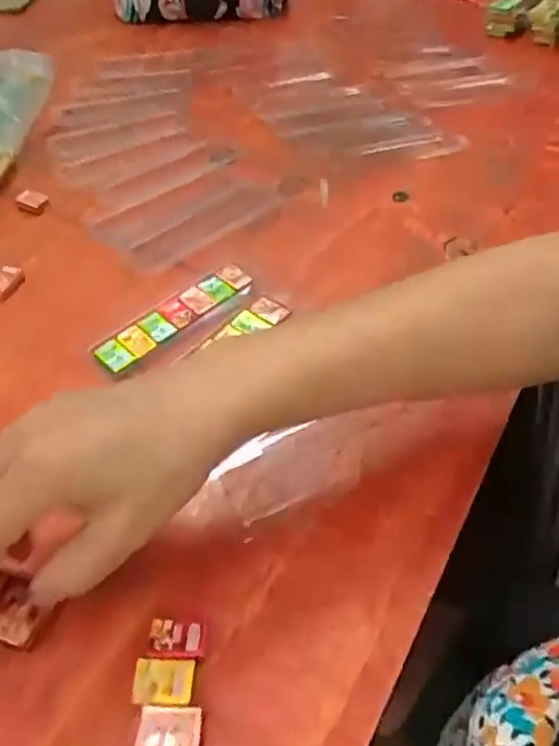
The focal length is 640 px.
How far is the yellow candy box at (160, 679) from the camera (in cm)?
27.2
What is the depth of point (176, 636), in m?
0.281
